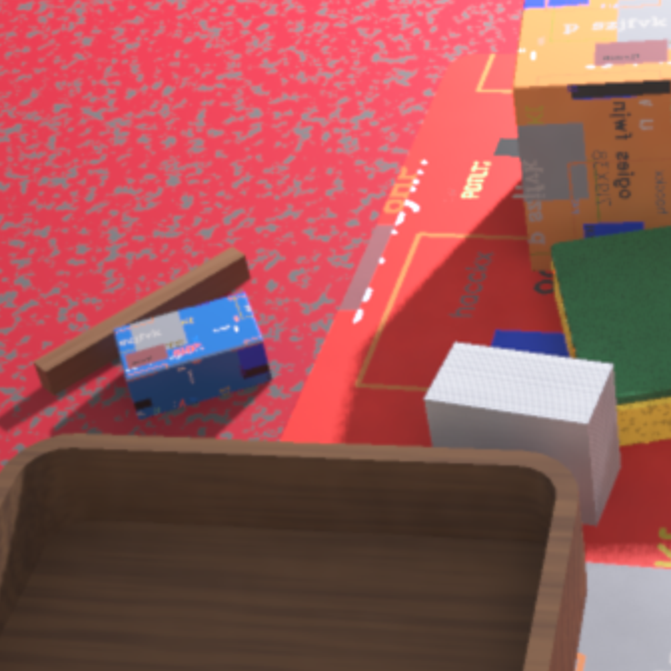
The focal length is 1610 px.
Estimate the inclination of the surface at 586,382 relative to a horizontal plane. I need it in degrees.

0

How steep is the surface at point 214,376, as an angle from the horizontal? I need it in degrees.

90

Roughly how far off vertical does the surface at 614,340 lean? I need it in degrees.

90

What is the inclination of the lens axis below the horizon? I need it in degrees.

37

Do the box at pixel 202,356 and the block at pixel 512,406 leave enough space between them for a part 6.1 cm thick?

yes

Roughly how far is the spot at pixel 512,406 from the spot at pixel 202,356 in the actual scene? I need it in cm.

16.2

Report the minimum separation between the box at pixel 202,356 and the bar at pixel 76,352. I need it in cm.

1.0

